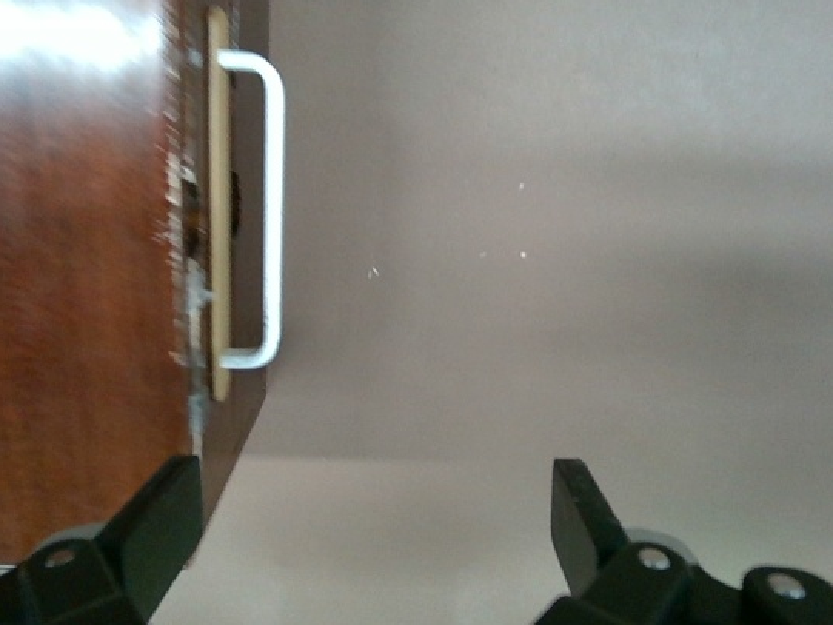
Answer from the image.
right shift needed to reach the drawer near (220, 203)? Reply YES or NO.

NO

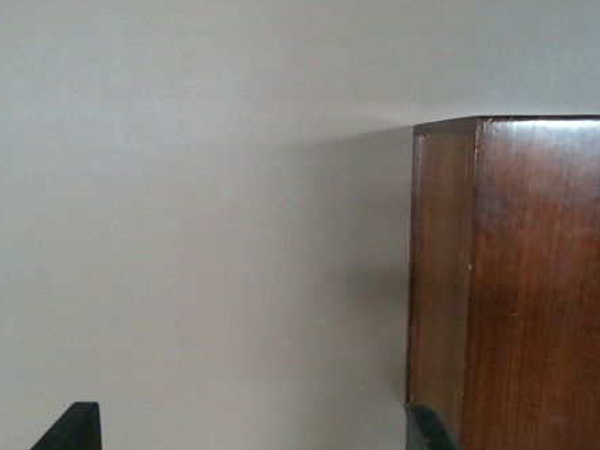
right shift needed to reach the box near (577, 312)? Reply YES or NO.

YES

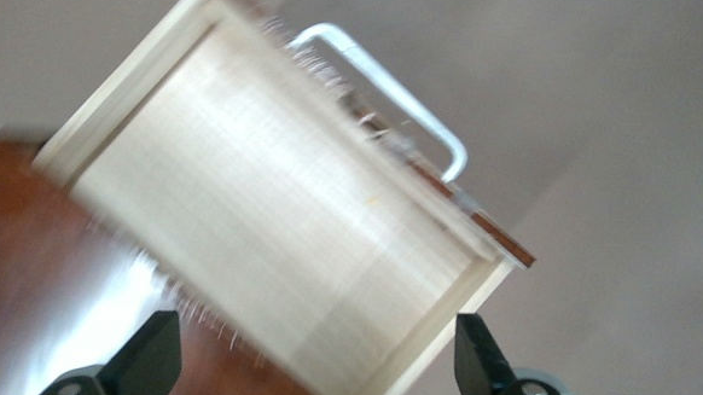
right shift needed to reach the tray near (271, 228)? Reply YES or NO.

NO

